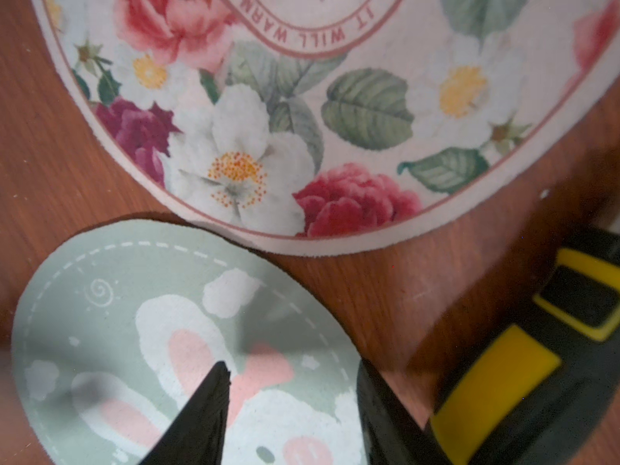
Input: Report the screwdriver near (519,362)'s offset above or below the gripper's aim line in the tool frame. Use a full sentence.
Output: In gripper coordinates, the vertical delta from the gripper's pointing axis to the screwdriver near (519,362) is 27mm up.
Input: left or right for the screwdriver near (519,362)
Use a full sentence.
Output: Compared with the jaws, the screwdriver near (519,362) is off to the right.
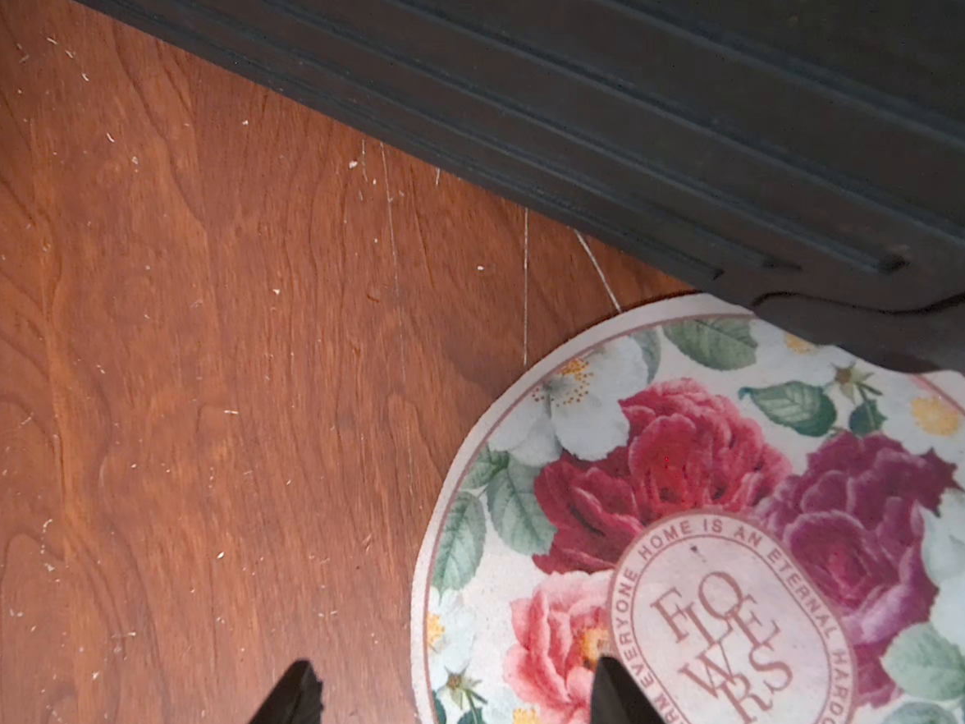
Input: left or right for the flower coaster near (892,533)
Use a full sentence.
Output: Compared with the jaws, the flower coaster near (892,533) is off to the right.
